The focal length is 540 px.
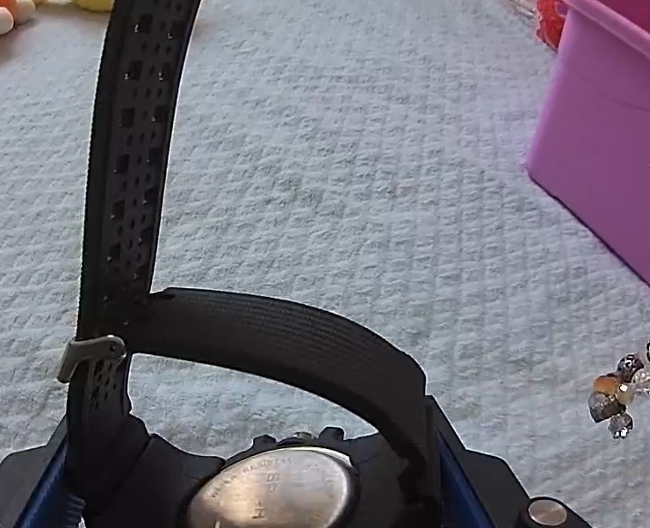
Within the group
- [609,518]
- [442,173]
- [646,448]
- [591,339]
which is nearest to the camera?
[609,518]

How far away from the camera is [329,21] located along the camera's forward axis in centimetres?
63.6

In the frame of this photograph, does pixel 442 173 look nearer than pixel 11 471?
No

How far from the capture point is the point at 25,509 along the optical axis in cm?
7.0

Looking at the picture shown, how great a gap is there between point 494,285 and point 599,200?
140 millimetres

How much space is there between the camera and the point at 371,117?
1.648ft

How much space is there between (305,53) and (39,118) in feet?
0.967

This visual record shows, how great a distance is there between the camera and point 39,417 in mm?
262

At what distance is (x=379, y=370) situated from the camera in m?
0.089

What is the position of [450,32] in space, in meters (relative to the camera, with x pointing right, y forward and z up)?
(0.176, 0.671, 0.310)

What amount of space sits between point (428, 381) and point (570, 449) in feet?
0.346

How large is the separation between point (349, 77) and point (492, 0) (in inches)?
17.03

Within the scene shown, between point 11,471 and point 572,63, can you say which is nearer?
point 11,471

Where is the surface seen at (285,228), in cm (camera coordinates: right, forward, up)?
(-2.8, 39.0, 2.5)

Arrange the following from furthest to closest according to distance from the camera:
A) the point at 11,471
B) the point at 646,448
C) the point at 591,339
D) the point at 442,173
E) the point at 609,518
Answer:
the point at 442,173
the point at 591,339
the point at 646,448
the point at 609,518
the point at 11,471

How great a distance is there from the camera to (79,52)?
511 mm

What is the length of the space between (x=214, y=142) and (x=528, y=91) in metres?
0.393

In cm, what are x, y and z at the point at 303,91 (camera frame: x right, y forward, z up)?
(-1.9, 51.0, 16.8)

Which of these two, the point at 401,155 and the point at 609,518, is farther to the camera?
the point at 401,155

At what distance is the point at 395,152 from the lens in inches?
18.52

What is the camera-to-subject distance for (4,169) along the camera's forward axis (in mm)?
380

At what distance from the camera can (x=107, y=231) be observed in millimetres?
83

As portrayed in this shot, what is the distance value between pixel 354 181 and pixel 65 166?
237 mm
